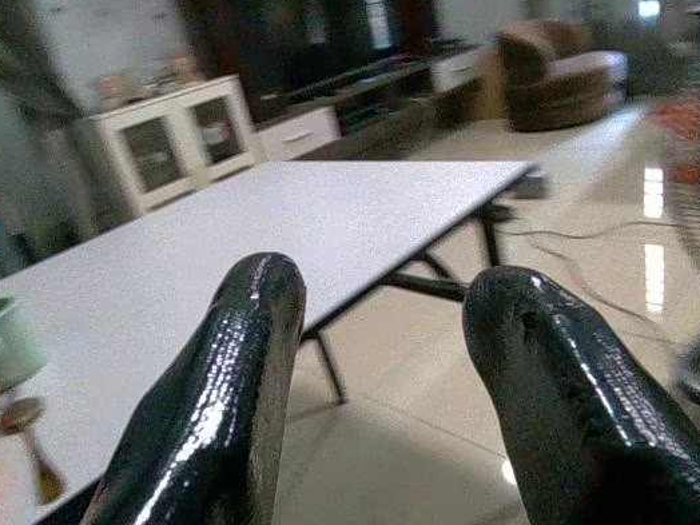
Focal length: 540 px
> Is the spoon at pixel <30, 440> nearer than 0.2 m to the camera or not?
no
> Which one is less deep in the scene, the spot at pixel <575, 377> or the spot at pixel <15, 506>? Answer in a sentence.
Between the spot at pixel <575, 377> and the spot at pixel <15, 506>, the one closer to the camera is the spot at pixel <575, 377>.
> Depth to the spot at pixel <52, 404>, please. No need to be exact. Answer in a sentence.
The picture puts the spot at pixel <52, 404> at a depth of 0.50 m.
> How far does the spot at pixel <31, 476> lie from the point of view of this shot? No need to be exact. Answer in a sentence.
The range from the camera to the spot at pixel <31, 476> is 0.42 m.
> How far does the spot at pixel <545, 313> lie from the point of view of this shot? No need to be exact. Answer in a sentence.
The z-distance from the camera to the spot at pixel <545, 313> is 0.08 m.
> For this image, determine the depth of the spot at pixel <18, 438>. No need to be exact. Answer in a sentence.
The spot at pixel <18, 438> appears at a camera distance of 0.46 m.
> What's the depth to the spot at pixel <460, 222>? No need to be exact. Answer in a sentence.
In this image, the depth of the spot at pixel <460, 222> is roughly 0.67 m.
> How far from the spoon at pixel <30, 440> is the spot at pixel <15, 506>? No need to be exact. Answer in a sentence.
The distance separating the spot at pixel <15, 506> and the spoon at pixel <30, 440> is roughly 0.08 m.
